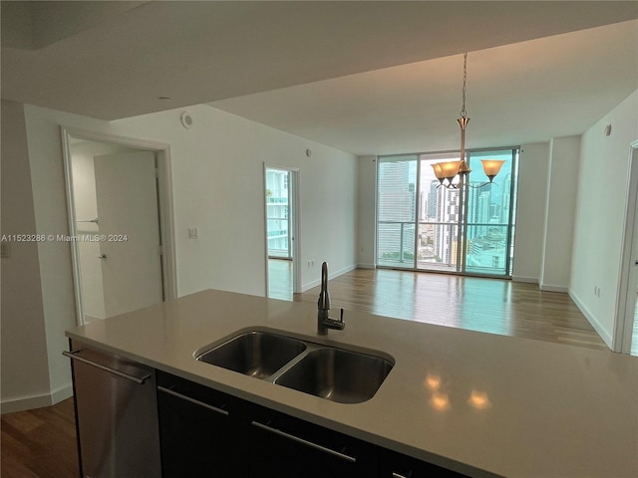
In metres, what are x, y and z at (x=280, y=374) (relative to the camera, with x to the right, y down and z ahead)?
(-0.14, 0.51, 1.23)

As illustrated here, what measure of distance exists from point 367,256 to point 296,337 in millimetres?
6398

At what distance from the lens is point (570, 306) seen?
4.85 meters

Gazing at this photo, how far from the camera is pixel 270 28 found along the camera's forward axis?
4.39ft

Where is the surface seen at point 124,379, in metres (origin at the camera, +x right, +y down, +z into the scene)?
(-0.83, 0.60, 1.39)

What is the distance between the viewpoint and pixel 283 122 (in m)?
4.34

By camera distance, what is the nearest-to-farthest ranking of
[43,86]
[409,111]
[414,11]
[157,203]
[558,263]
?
[414,11]
[43,86]
[157,203]
[409,111]
[558,263]

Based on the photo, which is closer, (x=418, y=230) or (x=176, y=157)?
(x=176, y=157)

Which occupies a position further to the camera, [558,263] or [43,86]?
[558,263]

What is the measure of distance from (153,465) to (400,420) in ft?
3.79

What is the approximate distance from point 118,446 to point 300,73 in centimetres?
208

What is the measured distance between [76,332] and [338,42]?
1.81m

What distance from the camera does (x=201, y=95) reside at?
2.19 m

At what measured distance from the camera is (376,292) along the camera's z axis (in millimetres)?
5648

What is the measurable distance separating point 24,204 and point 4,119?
0.58 metres

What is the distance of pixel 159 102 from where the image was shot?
2.28m

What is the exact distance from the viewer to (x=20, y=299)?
2.38 meters

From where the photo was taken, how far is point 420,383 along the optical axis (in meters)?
1.08

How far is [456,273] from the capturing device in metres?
6.99

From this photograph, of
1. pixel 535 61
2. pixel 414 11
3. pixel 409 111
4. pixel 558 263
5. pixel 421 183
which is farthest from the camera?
pixel 421 183

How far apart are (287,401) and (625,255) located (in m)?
3.83

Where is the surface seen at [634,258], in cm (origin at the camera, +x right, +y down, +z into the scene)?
(307, 19, 317)

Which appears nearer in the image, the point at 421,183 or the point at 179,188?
the point at 179,188
